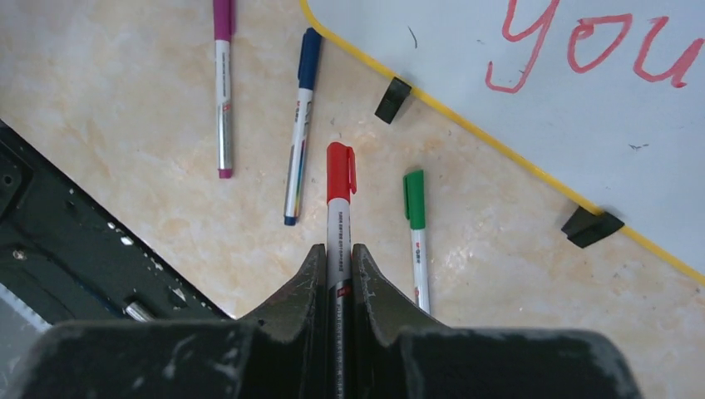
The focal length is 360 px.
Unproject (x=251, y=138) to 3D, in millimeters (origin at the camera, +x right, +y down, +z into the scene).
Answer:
(-77, -48, 273)

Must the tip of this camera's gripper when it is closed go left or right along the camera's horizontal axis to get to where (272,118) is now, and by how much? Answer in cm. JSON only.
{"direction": "left", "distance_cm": 5.6}

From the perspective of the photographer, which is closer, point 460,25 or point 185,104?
point 460,25

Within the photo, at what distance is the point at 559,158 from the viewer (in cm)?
21.1

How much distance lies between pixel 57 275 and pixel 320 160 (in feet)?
0.828

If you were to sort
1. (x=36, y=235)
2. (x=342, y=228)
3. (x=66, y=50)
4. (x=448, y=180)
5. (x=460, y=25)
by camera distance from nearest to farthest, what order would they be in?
(x=342, y=228), (x=460, y=25), (x=448, y=180), (x=66, y=50), (x=36, y=235)

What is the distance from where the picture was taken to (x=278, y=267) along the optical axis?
0.284 metres

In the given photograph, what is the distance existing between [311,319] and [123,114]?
292mm

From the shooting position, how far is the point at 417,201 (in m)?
0.252

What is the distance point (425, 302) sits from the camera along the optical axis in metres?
0.263

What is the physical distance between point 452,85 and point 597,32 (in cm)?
7.4

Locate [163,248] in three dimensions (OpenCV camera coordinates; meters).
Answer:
(-0.157, 0.039, 0.296)

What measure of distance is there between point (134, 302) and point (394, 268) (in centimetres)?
22.1

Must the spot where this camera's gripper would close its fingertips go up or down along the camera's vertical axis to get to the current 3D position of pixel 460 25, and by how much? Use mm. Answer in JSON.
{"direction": "up", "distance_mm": 113}

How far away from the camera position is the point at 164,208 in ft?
0.955

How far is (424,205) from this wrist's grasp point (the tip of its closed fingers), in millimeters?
127

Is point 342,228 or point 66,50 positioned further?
point 66,50

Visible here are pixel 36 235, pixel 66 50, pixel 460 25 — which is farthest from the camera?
pixel 36 235

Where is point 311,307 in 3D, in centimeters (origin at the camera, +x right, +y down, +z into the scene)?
(-0.9, 2.4, 8.0)

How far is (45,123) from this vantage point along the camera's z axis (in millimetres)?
296

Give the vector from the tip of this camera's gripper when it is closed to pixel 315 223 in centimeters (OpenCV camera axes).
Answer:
(-2.4, -0.4, 12.6)

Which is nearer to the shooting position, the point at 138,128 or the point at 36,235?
the point at 138,128

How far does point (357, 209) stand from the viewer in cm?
26.9

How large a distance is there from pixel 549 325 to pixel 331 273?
22.5cm

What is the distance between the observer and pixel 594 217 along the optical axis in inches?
8.78

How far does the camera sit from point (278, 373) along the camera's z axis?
3.9cm

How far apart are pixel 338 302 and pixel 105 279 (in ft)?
0.950
